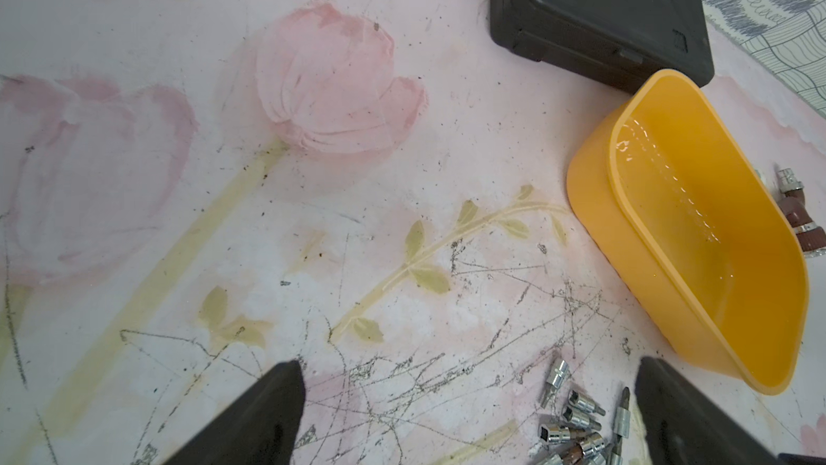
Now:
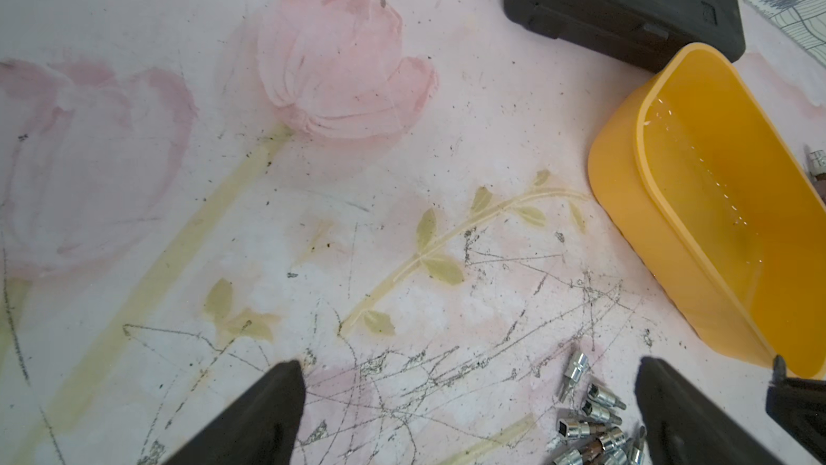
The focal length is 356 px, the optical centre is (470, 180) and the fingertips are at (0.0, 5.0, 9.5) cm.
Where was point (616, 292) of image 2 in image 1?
[596, 302]
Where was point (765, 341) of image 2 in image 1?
[731, 352]
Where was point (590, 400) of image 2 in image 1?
[571, 406]
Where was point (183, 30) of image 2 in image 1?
[186, 49]
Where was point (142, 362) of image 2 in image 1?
[137, 367]
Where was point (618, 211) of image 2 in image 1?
[594, 226]
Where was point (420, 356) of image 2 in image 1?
[407, 363]
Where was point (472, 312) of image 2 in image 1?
[458, 320]
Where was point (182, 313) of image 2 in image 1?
[178, 319]
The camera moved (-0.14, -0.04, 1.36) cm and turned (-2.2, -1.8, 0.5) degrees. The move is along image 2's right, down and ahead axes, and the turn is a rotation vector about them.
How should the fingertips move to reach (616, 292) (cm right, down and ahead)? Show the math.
Match in image 1: (596, 302)
Lens distortion: small
Corrected for the turn = (596, 302) rotated by (2.2, 1.8, -0.5) degrees = (608, 287)
Disparity in x = 608 - 616 = -8 px, too small to triangulate
Depth ≈ 28.7 cm
Right of the camera ≈ 11.9 cm
Down from the camera ≈ 8.5 cm
Offset = (right, down, depth) - fingertips = (11.9, 8.5, 28.7) - (0.0, 5.0, 9.5) = (11.9, 3.5, 19.2) cm
Between the fingers? no
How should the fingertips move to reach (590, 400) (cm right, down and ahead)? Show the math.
Match in image 1: (571, 406)
Lens distortion: small
Corrected for the turn = (571, 406) rotated by (2.2, 1.8, -0.5) degrees = (583, 388)
Disparity in y = 388 - 400 = -12 px
Pixels from centre = 388 - 180 = 208 px
Depth = (focal length × move down - pixels from centre × move ahead) / disparity = (356 × (-0.04) - 208 × 1.36) / (-12) = (-14.24 - 282.88) / (-12) = -297.12 / (-12) = 24.8 cm
Right of the camera ≈ 8.4 cm
Down from the camera ≈ 14.3 cm
Offset = (right, down, depth) - fingertips = (8.4, 14.3, 24.8) - (0.0, 5.0, 9.5) = (8.4, 9.3, 15.3) cm
Between the fingers? no
